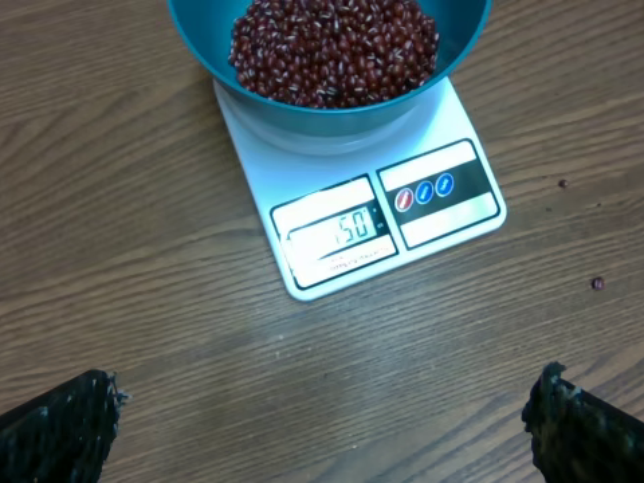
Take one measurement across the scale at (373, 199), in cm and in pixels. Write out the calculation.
Real size ≈ 15.1 cm
Edge pixels: (253, 196), (467, 117)
Apparent size = √((467 − 253)² + (196 − 117)²) = 228 px
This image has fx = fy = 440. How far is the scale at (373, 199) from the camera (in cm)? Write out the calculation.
Depth = focal length × real size ÷ apparent size = 440 × 15.1 ÷ 228 = 29.1 cm
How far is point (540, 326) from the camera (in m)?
0.282
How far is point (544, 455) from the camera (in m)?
0.094
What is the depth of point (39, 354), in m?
0.275
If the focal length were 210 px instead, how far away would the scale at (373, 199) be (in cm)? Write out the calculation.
Depth = focal length × real size ÷ apparent size = 210 × 15.1 ÷ 228 = 13.9 cm
